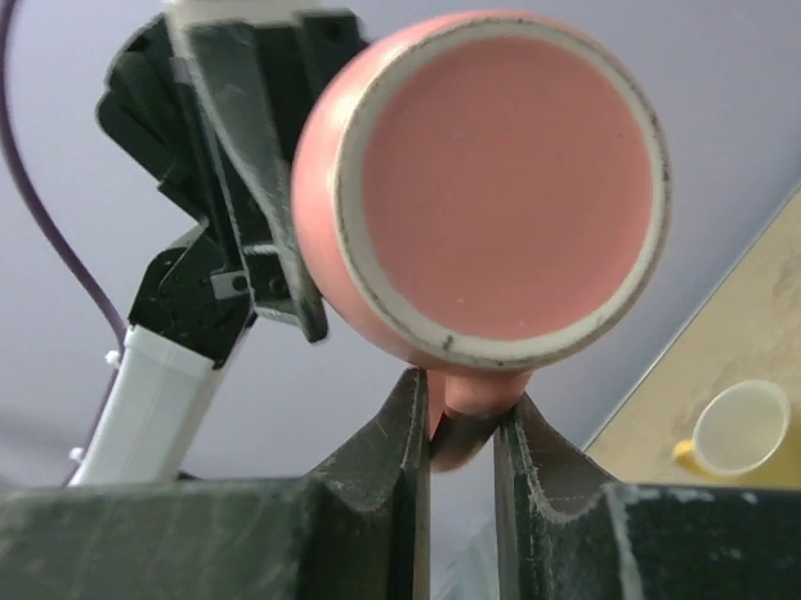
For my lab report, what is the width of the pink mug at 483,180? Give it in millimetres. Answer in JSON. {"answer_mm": 65}
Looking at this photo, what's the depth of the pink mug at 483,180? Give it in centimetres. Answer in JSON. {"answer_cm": 9.4}
